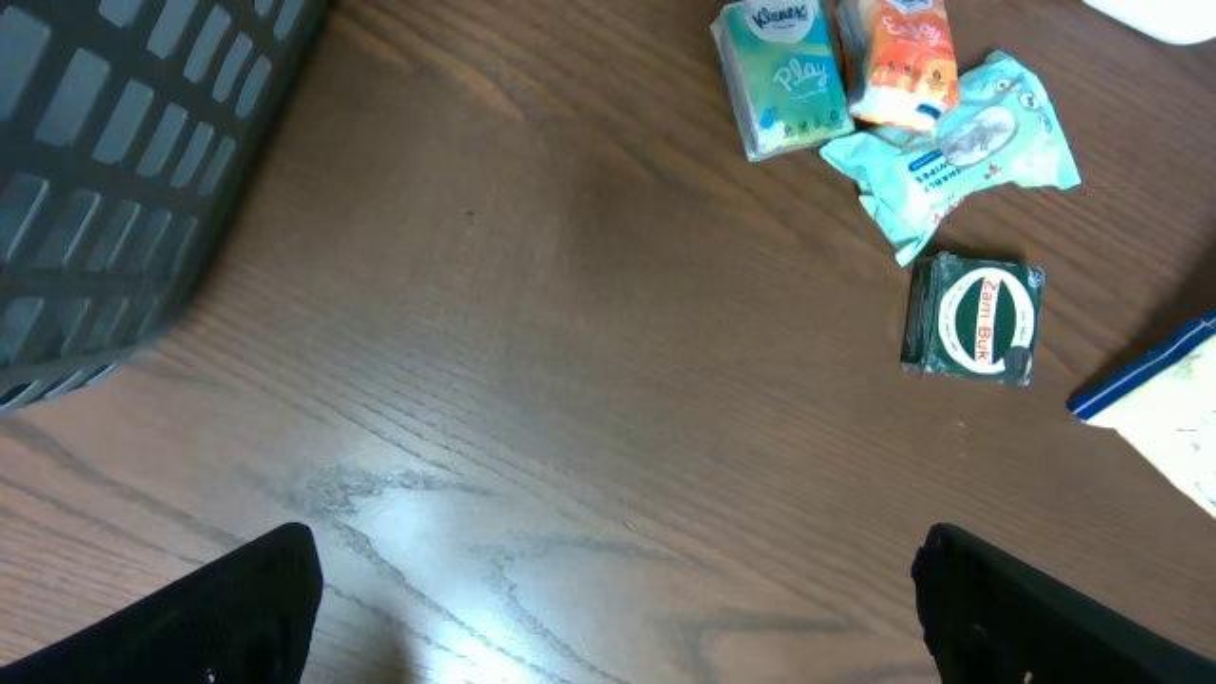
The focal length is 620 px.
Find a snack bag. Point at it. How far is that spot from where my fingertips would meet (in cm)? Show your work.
Where the fingertips would meet: pixel (606, 561), depth ≈ 9.5 cm
Snack bag: pixel (897, 38), depth ≈ 28.8 cm
Forward = object depth - fingertip depth = 28.8 - 9.5 = 19.3 cm
Right of the fingertips ≈ 13.5 cm
Down from the fingertips ≈ -17.7 cm
Straight-line distance = √(forward² + right² + down²) = √(19.3² + 13.5² + (-17.7)²) = 29.5 cm
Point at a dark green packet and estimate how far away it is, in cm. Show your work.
Pixel: (973, 303)
Edges: (909, 309), (1035, 326)
Span in the image = √((1035 - 909)² + (326 - 309)²) = 127 px
True span ≈ 6.5 cm
Distance = focal length × true span / span in the image = 620 × 6.5 / 127 = 31.7 cm
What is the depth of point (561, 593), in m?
0.324
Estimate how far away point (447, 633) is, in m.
0.317
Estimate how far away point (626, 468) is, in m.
0.326
